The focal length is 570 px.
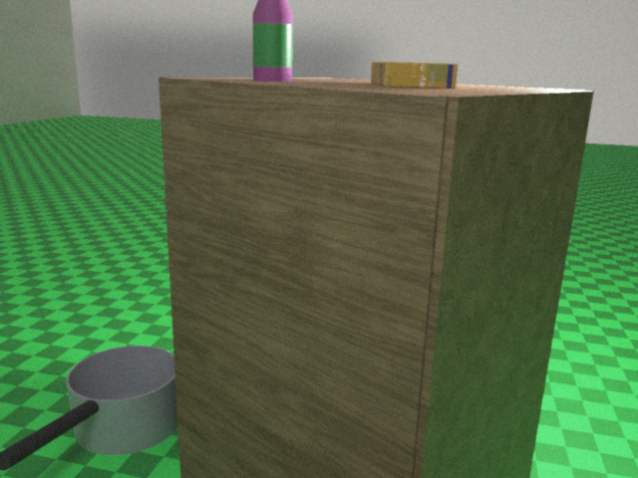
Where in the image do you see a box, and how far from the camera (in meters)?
(414, 75), 0.549 meters

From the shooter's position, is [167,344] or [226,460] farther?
[167,344]

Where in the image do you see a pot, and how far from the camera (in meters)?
[112, 417], 0.828 meters

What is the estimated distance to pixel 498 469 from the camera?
632 millimetres

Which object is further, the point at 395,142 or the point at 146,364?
the point at 146,364

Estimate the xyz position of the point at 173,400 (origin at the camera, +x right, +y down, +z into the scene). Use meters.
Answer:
(-0.229, 0.255, 0.893)

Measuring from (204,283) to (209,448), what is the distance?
0.742 feet

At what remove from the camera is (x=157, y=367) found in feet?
3.23

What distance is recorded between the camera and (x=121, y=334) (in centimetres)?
122.3

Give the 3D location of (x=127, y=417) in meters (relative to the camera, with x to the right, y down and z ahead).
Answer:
(-0.282, 0.263, 0.834)

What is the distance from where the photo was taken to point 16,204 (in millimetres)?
2253

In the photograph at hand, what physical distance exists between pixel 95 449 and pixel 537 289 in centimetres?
67.5

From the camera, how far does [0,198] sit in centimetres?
233.9

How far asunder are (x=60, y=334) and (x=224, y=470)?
2.224 ft

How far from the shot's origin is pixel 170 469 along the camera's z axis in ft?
2.70

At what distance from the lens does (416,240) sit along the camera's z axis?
1.433ft

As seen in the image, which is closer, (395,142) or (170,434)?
(395,142)

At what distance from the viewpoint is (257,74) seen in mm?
607

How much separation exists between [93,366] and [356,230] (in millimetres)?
662
